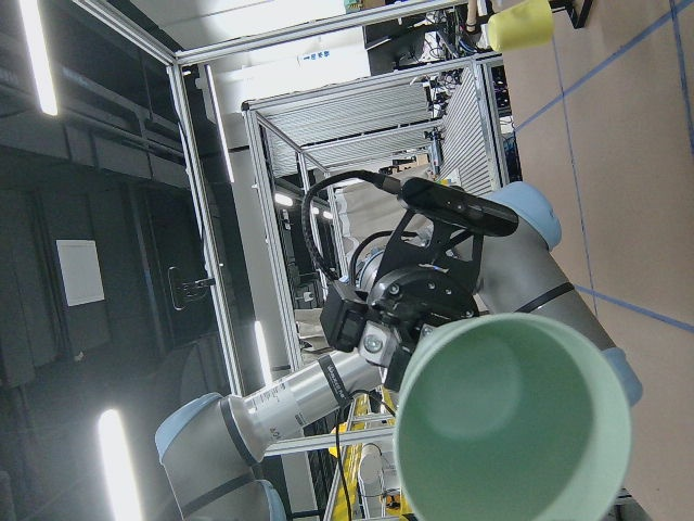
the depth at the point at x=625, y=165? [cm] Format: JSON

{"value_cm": 78.5}

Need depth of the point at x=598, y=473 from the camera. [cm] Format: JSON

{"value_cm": 22.5}

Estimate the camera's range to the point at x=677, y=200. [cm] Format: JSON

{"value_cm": 65.8}

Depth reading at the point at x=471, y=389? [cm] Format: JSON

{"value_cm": 27.3}

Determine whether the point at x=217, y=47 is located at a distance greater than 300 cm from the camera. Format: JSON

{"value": false}

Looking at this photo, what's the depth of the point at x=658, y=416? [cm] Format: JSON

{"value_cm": 82.4}

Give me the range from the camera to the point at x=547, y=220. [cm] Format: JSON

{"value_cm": 47.2}

